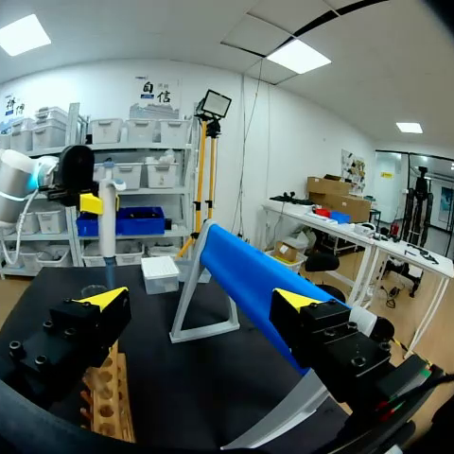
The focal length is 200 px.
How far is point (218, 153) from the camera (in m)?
2.42
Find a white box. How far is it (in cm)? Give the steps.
Location: (161, 271)
Edge pixels: (144, 277), (179, 272)
Size in the image = √((179 − 144)² + (277 − 272)²) = 35 px
Real size ≈ 10.3 cm
Depth = focal length × real size / size in the image = 200 × 10.3 / 35 = 58.9 cm
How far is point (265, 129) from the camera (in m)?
2.56
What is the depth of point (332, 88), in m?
2.04
